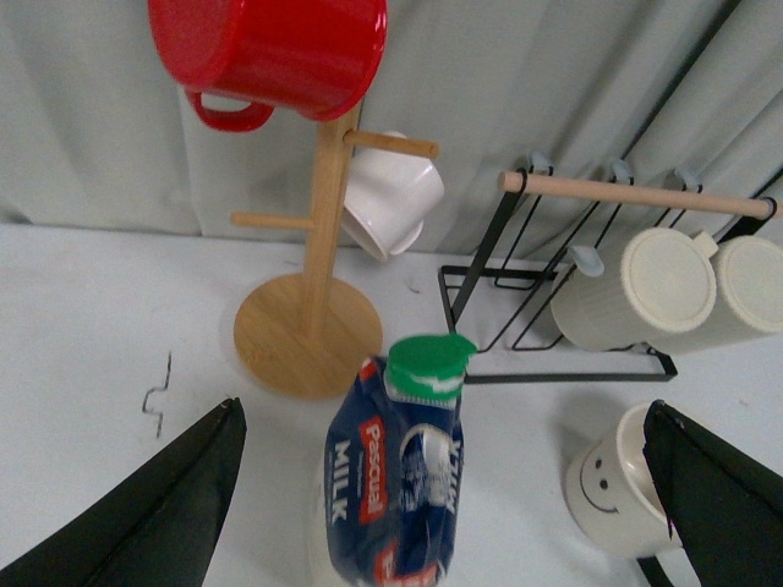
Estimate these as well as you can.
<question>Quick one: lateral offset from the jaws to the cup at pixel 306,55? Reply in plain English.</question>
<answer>Something like 4.2 cm left.</answer>
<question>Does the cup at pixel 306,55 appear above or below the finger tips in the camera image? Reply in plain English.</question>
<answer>In the camera image, the cup at pixel 306,55 is above the finger tips.</answer>
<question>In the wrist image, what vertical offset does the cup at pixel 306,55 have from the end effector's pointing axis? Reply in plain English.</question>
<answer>Around 5.8 cm up, I think.</answer>
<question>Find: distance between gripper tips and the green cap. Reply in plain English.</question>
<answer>The fingertips are 8.1 cm from the green cap.</answer>
